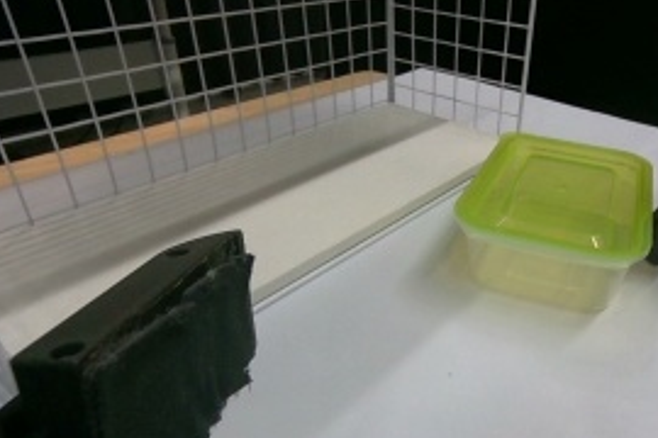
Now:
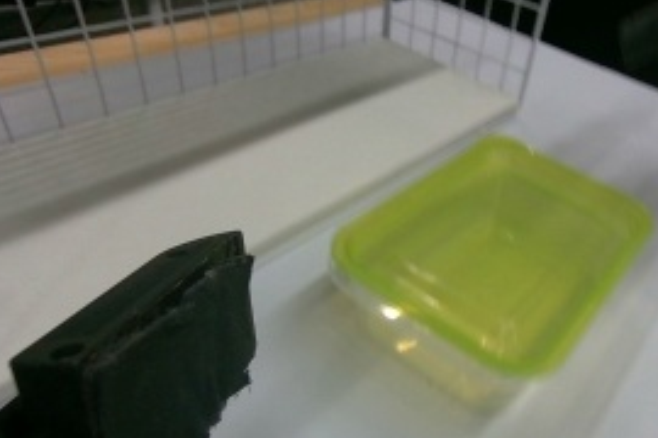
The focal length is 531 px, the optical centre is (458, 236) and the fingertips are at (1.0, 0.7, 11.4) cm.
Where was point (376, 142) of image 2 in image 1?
[389, 183]
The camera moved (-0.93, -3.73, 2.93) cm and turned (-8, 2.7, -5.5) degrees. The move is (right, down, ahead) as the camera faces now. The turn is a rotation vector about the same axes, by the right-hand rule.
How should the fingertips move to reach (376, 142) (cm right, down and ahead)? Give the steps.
In image 1: (389, 183)
Lens distortion: small
Corrected for the turn = (389, 183) rotated by (8, -2.7, 5.5) degrees = (371, 98)
Parallax in y = 98 - 142 = -44 px
Pixels from centre = 98 - 236 = -138 px
Depth = (focal length · move down - pixels from centre · move ahead) / parallax = (531 · (-3.73) - (-138) · 2.93) / (-44) = (-1980.63 - (-404.34)) / (-44) = -1576.29 / (-44) = 35.8 cm
Right of the camera = (x - centre x) · depth / focal length = (376 - 458) · 35.8 / 531 = -5.5 cm
Down from the camera = (y - centre y) · depth / focal length = (142 - 236) · 35.8 / 531 = -6.3 cm
From the fingertips = (right, down, depth) - fingertips = (-5.5, -6.3, 35.8) - (1.0, 0.7, 11.4) = (-6.5, -7.0, 24.4) cm
Would closing now pinch that exact spot? no
